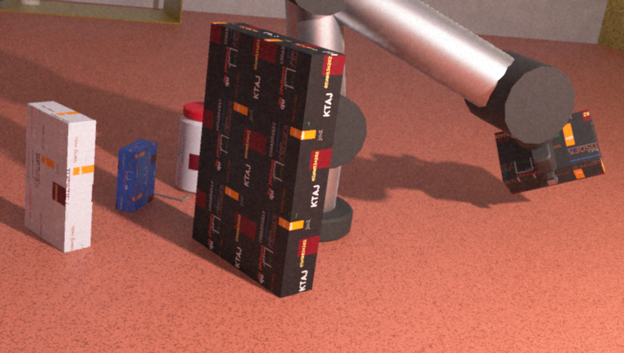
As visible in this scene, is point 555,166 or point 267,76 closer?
point 267,76

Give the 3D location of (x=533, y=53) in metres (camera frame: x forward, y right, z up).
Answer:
(3.421, 0.962, 0.535)

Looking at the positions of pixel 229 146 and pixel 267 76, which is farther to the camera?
pixel 229 146

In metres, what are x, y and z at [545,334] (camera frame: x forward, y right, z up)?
(0.941, 0.279, -0.188)

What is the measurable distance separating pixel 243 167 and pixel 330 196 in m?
0.20

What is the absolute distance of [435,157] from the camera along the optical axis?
1.63 meters

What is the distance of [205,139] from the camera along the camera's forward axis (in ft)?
3.35

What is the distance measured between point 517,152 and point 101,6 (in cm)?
218.1

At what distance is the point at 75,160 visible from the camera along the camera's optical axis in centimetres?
95.1

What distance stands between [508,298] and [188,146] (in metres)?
0.52

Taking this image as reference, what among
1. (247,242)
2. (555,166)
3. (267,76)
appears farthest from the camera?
(555,166)

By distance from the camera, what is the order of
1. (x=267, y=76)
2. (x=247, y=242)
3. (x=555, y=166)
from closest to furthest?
1. (x=267, y=76)
2. (x=247, y=242)
3. (x=555, y=166)

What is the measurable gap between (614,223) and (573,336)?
48.6 centimetres

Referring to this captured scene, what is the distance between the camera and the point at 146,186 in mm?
1154

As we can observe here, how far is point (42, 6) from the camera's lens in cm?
284.1

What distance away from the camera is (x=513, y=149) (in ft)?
4.14

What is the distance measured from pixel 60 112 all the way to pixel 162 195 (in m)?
0.27

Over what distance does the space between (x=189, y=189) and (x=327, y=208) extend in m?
0.23

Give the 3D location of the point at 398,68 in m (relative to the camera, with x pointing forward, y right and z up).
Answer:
(2.591, 0.284, 0.354)

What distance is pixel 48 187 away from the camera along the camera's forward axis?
0.98 meters

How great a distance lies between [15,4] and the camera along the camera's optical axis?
9.156 feet

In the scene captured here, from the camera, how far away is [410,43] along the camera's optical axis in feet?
3.35

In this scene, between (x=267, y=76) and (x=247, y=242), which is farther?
(x=247, y=242)
